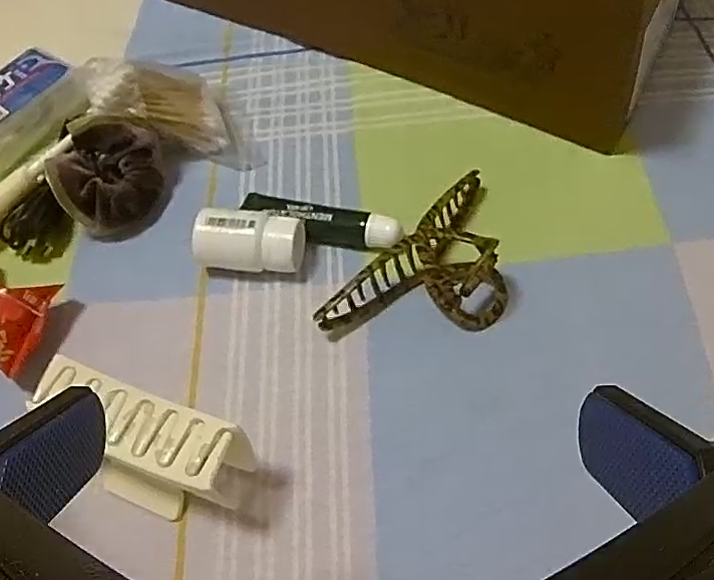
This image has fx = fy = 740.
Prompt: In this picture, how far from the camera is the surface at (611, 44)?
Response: 31.5 centimeters

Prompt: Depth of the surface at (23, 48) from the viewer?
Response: 47.2 centimeters

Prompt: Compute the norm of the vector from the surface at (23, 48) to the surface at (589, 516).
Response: 45.8 centimeters

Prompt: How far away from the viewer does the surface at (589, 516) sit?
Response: 27.2 centimeters

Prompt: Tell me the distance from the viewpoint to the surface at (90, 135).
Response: 35.4 centimeters

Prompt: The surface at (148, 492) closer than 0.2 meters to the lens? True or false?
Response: false

